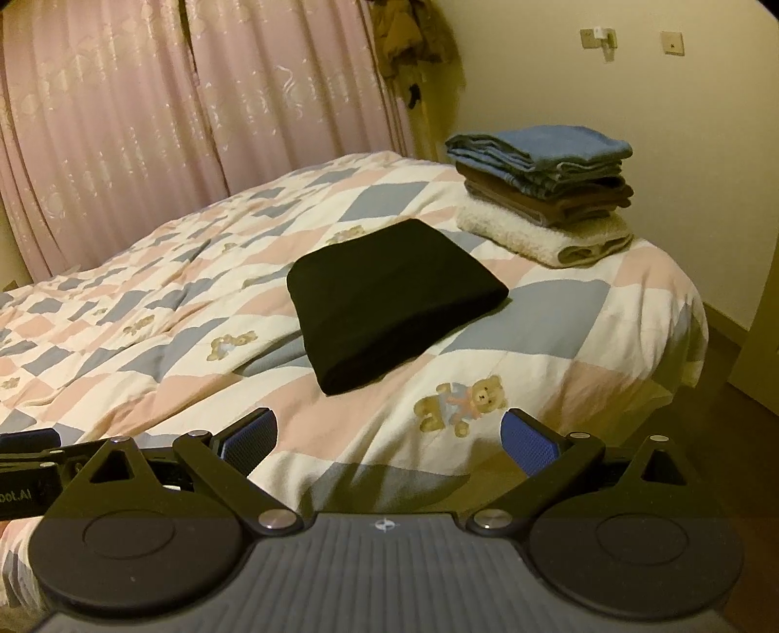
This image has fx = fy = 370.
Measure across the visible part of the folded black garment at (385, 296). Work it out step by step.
True span ≈ 22.2 cm
Endpoints: (303, 335), (472, 257)
Span in pixels = √((472 - 303)² + (335 - 257)²) = 186 px
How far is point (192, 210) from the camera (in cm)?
180.8
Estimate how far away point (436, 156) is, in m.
2.220
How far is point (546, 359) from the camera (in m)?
0.321
